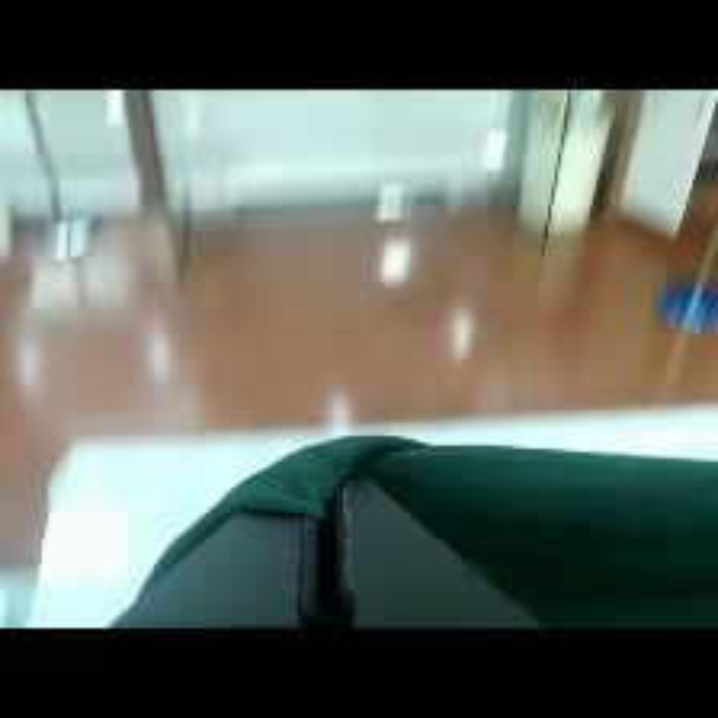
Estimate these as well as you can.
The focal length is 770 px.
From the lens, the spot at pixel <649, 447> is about eighty-eight centimetres away.
